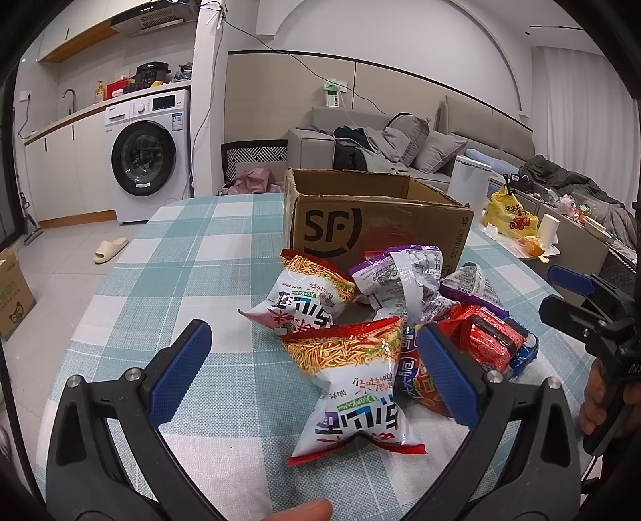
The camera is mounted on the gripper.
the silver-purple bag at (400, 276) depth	24.4 centimeters
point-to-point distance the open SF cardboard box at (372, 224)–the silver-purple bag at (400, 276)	8.0 centimeters
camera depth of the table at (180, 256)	40.7 centimeters
